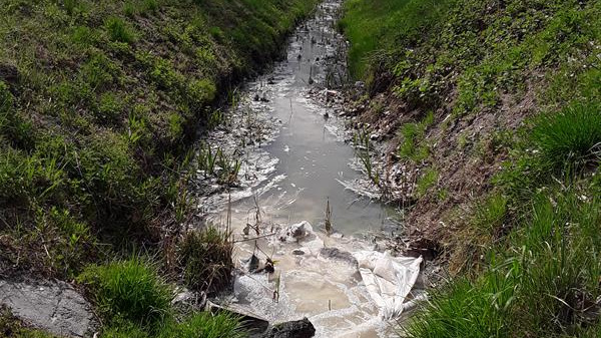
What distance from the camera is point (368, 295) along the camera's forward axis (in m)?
6.00

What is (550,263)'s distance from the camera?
3.53 meters

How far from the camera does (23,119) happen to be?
21.9 feet

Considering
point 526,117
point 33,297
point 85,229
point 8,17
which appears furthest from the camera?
point 8,17

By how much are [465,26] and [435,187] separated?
5.63 metres

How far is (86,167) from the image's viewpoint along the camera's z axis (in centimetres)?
663

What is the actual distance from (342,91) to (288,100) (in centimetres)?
150

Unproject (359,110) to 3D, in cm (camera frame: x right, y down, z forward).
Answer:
(138, -137, 1216)

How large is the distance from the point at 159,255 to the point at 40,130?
2.41 meters

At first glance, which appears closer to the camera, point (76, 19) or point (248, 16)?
point (76, 19)

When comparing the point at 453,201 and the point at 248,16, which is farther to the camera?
the point at 248,16

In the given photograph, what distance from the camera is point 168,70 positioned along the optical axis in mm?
11055

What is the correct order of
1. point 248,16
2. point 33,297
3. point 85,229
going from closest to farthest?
point 33,297, point 85,229, point 248,16

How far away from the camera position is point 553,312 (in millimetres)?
3414

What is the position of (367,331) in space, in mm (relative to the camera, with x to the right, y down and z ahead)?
(694, 1691, 5367)

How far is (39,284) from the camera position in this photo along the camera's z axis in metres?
4.73

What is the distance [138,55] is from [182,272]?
249 inches

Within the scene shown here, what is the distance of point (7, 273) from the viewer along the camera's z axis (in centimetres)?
466

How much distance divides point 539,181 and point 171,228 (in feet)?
14.8

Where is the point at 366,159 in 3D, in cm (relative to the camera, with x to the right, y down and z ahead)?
(119, -16, 931)

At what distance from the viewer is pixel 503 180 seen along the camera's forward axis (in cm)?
588

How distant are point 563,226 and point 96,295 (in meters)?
4.07

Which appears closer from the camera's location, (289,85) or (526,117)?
(526,117)
